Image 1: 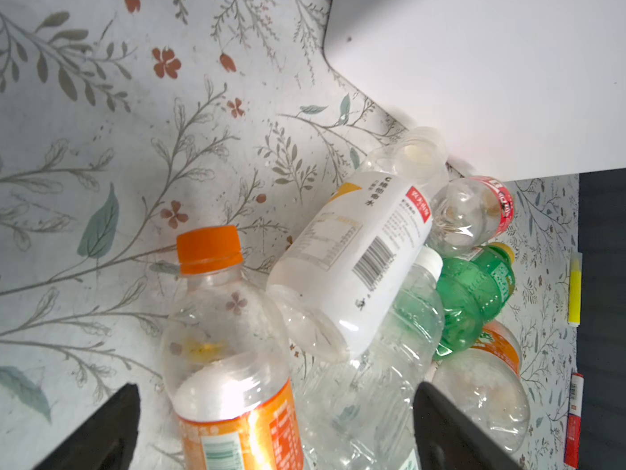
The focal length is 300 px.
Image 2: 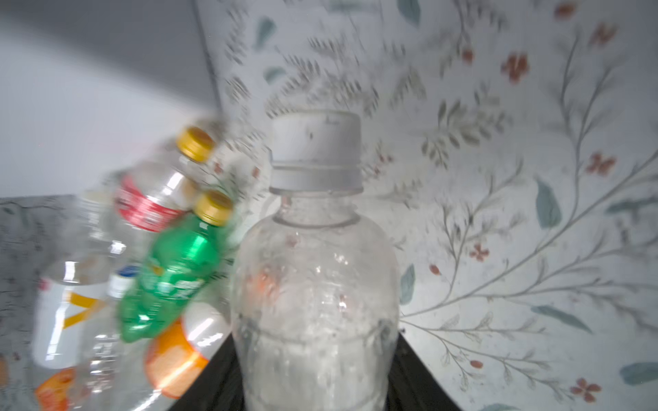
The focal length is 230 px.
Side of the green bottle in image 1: right.
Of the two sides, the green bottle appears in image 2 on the left.
